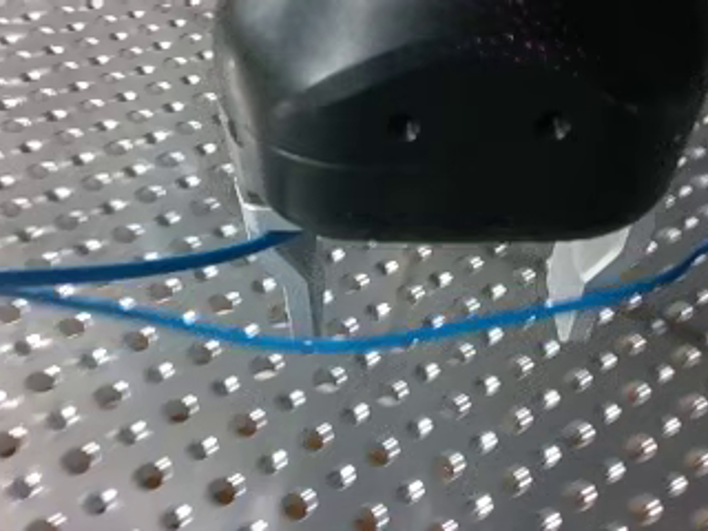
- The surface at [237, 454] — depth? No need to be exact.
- approx. 188 mm
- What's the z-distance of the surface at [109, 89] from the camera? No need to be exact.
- approx. 283 mm
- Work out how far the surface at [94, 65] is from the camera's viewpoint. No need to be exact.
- approx. 293 mm
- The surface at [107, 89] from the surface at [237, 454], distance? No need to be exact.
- approx. 171 mm
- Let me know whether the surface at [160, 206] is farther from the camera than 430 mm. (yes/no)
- no
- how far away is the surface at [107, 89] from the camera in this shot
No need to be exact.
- approx. 283 mm
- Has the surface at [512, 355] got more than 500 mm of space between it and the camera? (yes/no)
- no
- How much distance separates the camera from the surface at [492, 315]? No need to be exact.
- approx. 228 mm
